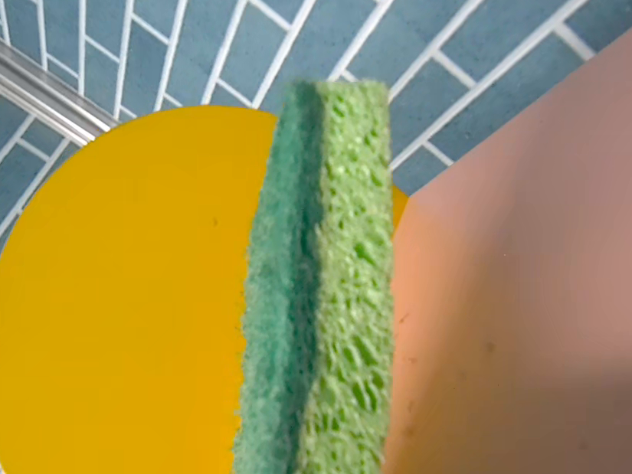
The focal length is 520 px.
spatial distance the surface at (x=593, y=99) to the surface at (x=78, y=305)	7 inches.
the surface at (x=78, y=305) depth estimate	7 inches.
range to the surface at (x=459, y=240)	8 inches.
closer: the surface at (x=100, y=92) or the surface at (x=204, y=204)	The surface at (x=204, y=204).
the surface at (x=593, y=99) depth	7 inches.
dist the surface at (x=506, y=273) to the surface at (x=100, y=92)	21 inches.
